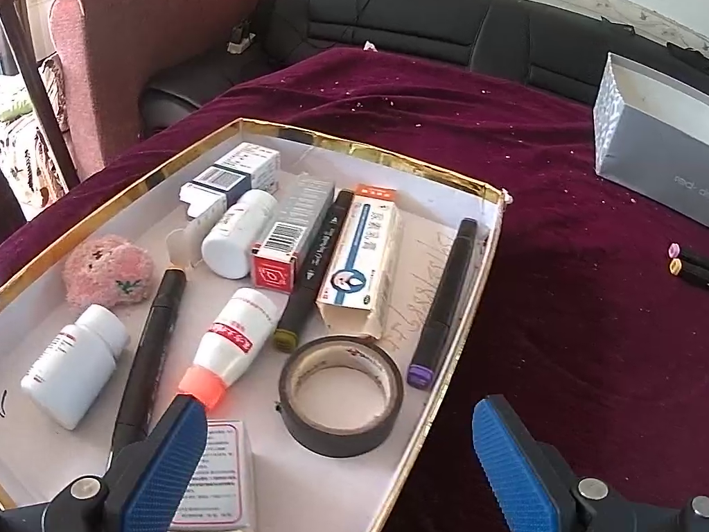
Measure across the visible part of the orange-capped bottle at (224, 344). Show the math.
True size: about 2.6 cm
Opposite edges: (206, 331), (251, 364)
Size in pixels = sqrt((251 - 206)^2 + (364 - 331)^2) = 56 px
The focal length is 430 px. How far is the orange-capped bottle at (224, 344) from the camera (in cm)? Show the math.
Depth = focal length * true size / size in pixels = 430 * 2.6 / 56 = 20.0 cm
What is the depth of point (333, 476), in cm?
17.3
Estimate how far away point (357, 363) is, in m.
0.209
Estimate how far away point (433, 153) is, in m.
0.385
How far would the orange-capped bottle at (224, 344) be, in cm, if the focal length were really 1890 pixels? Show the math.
Depth = focal length * true size / size in pixels = 1890 * 2.6 / 56 = 87.8 cm
